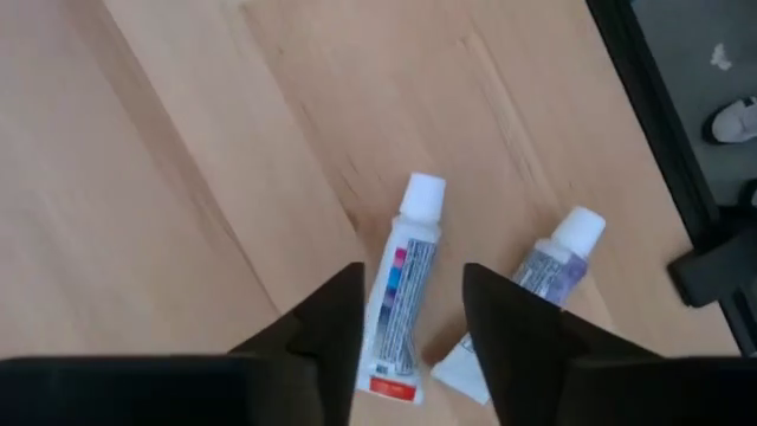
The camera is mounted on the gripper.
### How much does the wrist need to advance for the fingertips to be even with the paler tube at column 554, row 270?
about 4.4 centimeters

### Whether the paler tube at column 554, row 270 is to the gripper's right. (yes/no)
yes

